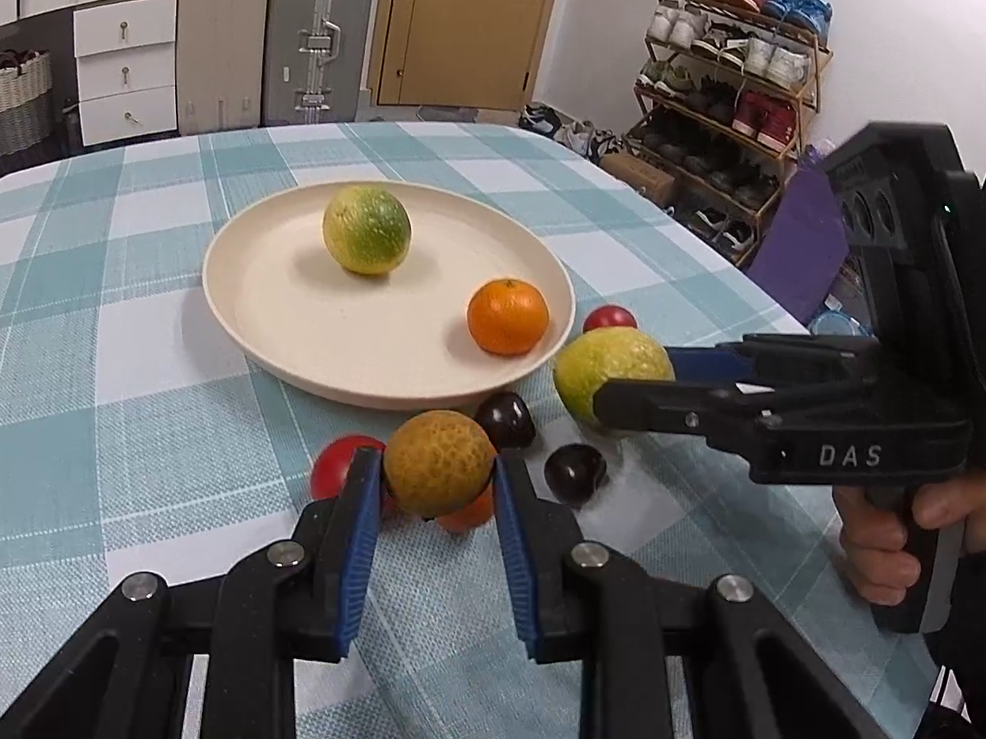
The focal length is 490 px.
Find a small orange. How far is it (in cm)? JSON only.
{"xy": [505, 312], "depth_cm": 22.6}
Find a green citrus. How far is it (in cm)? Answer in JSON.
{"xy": [364, 222], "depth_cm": 24.5}
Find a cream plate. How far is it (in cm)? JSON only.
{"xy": [391, 340], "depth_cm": 23.9}
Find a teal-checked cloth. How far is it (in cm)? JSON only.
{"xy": [87, 433], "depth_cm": 16.6}
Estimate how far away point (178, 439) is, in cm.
17.7
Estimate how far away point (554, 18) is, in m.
2.123
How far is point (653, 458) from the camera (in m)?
0.212
